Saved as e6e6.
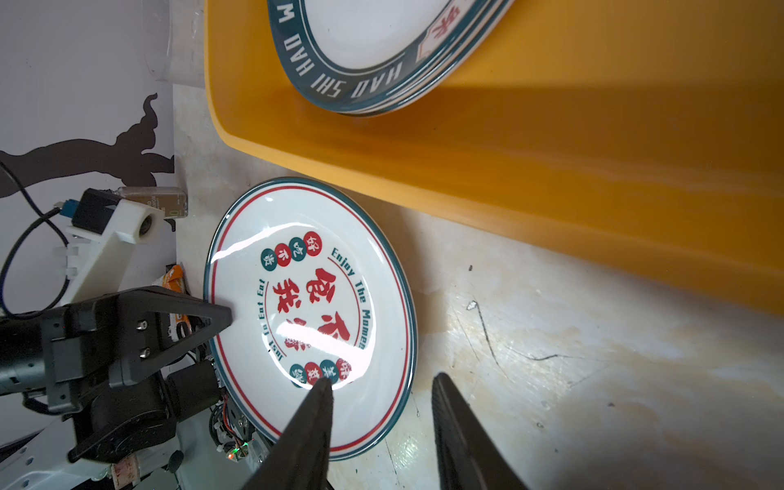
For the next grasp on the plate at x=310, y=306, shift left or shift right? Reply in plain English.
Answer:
The plate at x=310, y=306 lies to the gripper's left.
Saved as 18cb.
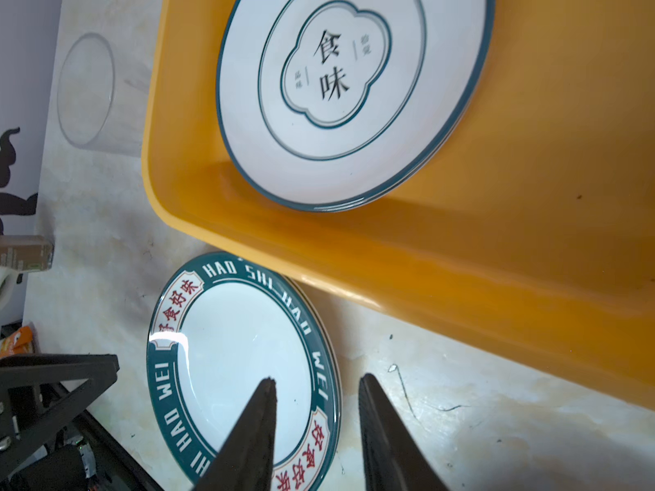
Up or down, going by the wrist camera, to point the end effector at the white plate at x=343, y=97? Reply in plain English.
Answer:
Per the wrist feed, pointing the jaws at the white plate at x=343, y=97 needs a move up.
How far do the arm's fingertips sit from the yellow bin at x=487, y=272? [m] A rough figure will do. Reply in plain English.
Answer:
Distance from the claw tips to the yellow bin at x=487, y=272 is estimated at 0.13 m.
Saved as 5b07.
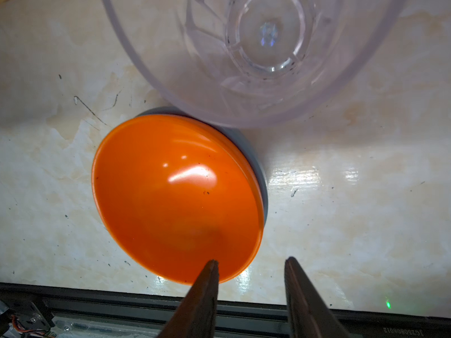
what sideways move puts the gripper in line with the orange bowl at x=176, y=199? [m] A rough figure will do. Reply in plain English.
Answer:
Compared with the fingertips, the orange bowl at x=176, y=199 sits off to the side by 0.06 m to the left.
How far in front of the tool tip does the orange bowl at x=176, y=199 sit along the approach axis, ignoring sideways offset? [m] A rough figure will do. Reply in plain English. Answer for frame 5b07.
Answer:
Only counting the approach direction, the orange bowl at x=176, y=199 is forward of the fingertip plane by 0.07 m.
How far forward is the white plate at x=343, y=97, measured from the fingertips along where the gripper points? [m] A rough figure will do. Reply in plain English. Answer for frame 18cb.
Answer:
The along-axis distance from the fingertips to the white plate at x=343, y=97 works out to 0.15 m.
